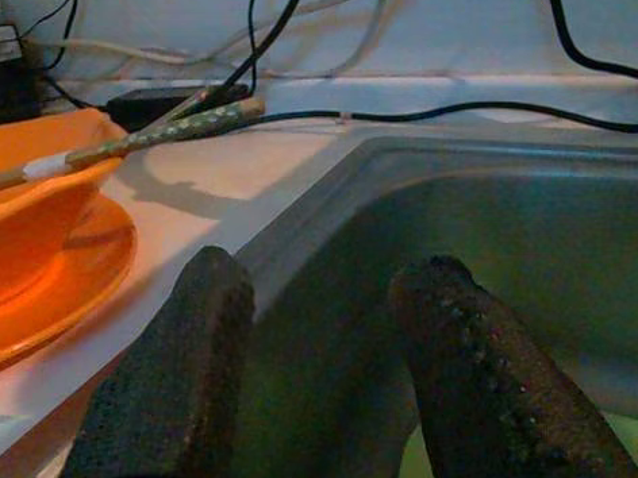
Checking: how far is the surface at column 376, row 231 from my camera right now? Tell me briefly.
0.335 metres or so.

Checking: how far is the surface at column 403, row 170 from my camera right now? Tell me briefly.
0.377 metres or so.

Checking: how far is the surface at column 18, row 372 from my camera right now? Tell me briefly.
0.202 metres or so.

Checking: how far is the surface at column 438, row 378 from my camera right now? Tell me briefly.
0.082 metres or so.

